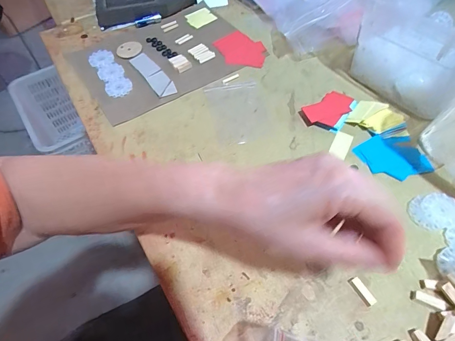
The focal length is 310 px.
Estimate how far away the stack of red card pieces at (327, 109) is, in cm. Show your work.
Endpoints: (306, 124), (353, 98)
Actual span ≈ 7.4 cm
Span in the image = √((353 - 306)² + (124 - 98)²) = 54 px
Depth = focal length × actual span / span in the image = 310 × 7.4 / 54 = 42.5 cm
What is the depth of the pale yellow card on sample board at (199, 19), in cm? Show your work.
Endpoints: (189, 23), (211, 12)
Actual span ≈ 4.7 cm
Span in the image = √((211 - 189)² + (23 - 12)²) = 25 px
Depth = focal length × actual span / span in the image = 310 × 4.7 / 25 = 58.3 cm
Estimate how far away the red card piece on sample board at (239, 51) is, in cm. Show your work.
Endpoints: (212, 44), (266, 51)
Actual span ≈ 9.1 cm
Span in the image = √((266 - 212)² + (51 - 44)²) = 54 px
Depth = focal length × actual span / span in the image = 310 × 9.1 / 54 = 52.2 cm
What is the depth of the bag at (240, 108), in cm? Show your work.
Endpoints: (230, 83), (248, 142)
Actual span ≈ 8.9 cm
Span in the image = √((248 - 230)² + (142 - 83)²) = 62 px
Depth = focal length × actual span / span in the image = 310 × 8.9 / 62 = 44.5 cm
